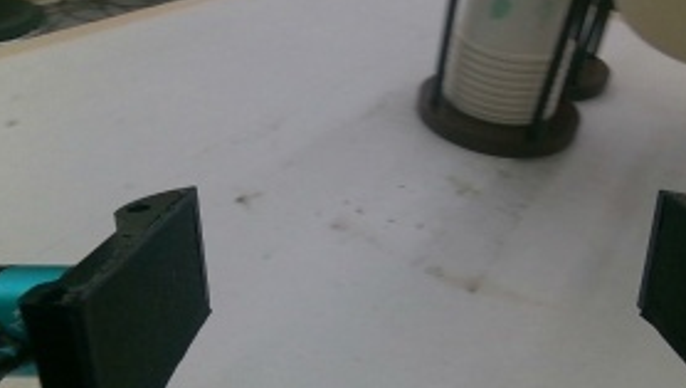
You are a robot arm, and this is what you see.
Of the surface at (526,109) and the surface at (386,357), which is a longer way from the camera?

The surface at (526,109) is the more distant one.

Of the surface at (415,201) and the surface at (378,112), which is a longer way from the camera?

The surface at (378,112) is the more distant one.

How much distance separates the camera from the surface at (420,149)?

It's roughly 323 mm from the lens.

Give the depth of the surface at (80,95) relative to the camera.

358 mm or so.

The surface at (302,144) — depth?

Depth: 319 mm.

